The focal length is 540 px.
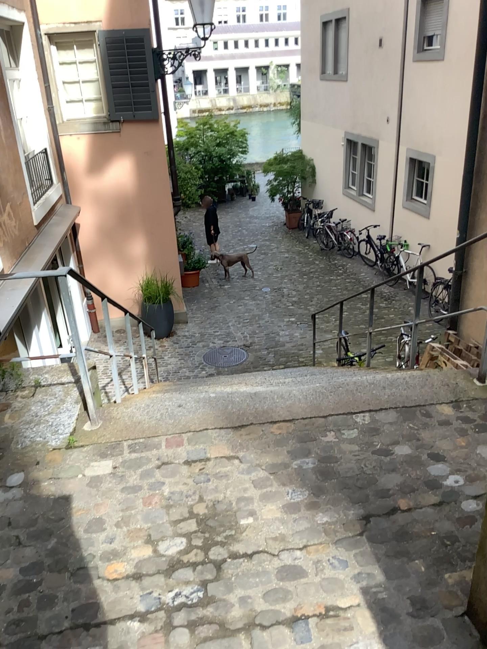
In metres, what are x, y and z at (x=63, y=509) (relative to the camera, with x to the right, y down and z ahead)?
(-0.78, 0.84, 2.36)

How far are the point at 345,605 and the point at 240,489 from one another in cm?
71

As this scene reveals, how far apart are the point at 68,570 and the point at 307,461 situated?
3.75 ft

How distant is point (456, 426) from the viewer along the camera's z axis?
2.78 meters

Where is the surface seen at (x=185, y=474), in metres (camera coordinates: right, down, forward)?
(-0.27, 0.74, 2.54)

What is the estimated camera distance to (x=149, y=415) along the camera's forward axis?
10.0 ft

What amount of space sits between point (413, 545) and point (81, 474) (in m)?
1.51

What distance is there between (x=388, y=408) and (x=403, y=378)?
308 mm

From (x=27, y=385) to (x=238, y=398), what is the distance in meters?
1.34

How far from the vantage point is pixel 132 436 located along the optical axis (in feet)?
9.21

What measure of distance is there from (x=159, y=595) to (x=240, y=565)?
32 cm

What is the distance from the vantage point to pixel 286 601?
1.90m

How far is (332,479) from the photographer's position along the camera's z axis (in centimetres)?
247

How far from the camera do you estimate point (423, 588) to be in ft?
6.31

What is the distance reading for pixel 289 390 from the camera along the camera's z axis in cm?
320

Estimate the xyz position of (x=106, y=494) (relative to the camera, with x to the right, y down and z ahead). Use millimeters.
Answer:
(-614, 800, 2432)

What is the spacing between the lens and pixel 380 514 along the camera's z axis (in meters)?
2.25

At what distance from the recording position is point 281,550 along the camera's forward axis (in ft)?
6.93
